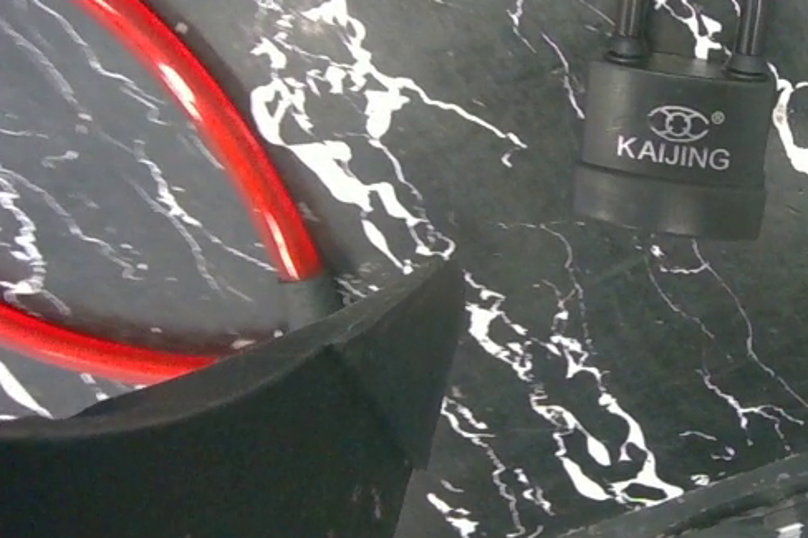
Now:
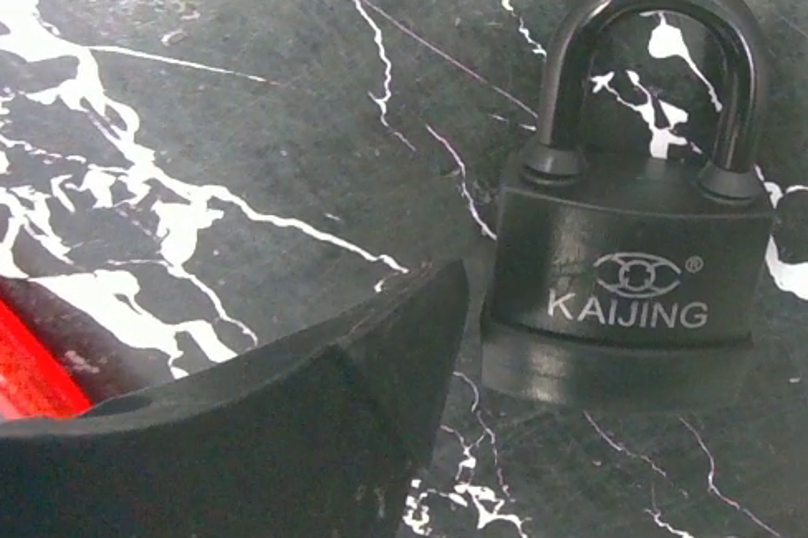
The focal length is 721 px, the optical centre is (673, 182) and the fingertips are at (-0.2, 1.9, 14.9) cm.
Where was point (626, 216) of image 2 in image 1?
[670, 78]
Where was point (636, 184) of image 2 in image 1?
[683, 69]
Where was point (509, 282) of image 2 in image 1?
[592, 132]
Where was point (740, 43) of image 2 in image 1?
out of view
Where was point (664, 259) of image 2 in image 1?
[697, 111]
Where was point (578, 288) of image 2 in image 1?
[638, 134]
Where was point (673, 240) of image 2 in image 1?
[702, 97]
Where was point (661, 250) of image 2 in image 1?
[694, 105]
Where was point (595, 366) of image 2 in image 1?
[648, 195]
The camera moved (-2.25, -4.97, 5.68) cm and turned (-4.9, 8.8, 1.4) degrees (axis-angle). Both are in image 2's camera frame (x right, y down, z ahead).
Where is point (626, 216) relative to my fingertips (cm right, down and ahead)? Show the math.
Match in image 1: (670, 78)
Lens distortion: small
Corrected for the turn = (670, 78) rotated by (4.9, -8.8, -1.4) degrees = (554, 14)
Disparity in y = 14 − 216 = -202 px
Pixels from centre = 14 − 182 = -168 px
Depth = (focal length × move down − pixels from centre × move ahead) ÷ disparity = (721 × (-4.97) − (-168) × 5.68) ÷ (-202) = (-3583.37 − (-954.24)) ÷ (-202) = -2629.13 ÷ (-202) = 13.0 cm
Right of the camera = (x − centre x) × depth ÷ focal length = (626 − 673) × 13.0 ÷ 721 = -0.8 cm
Down from the camera = (y − centre y) × depth ÷ focal length = (216 − 182) × 13.0 ÷ 721 = 0.6 cm
Offset = (right, down, depth) − fingertips = (-0.8, 0.6, 13.0) − (-0.2, 1.9, 14.9) = (-0.6, -1.3, -1.9) cm
Between the fingers? no
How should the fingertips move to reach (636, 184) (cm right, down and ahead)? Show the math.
Match in image 1: (683, 69)
Lens distortion: small
Corrected for the turn = (683, 69) rotated by (4.9, -8.8, -1.4) degrees = (567, 4)
Disparity in y = 4 − 184 = -180 px
Pixels from centre = 4 − 182 = -178 px
Depth = (focal length × move down − pixels from centre × move ahead) ÷ disparity = (721 × (-4.97) − (-178) × 5.68) ÷ (-180) = (-3583.37 − (-1011.04)) ÷ (-180) = -2572.33 ÷ (-180) = 14.3 cm
Right of the camera = (x − centre x) × depth ÷ focal length = (636 − 673) × 14.3 ÷ 721 = -0.7 cm
Down from the camera = (y − centre y) × depth ÷ focal length = (184 − 182) × 14.3 ÷ 721 = 0.0 cm
Offset = (right, down, depth) − fingertips = (-0.7, 0.0, 14.3) − (-0.2, 1.9, 14.9) = (-0.5, -1.9, -0.6) cm
Between the fingers? maybe
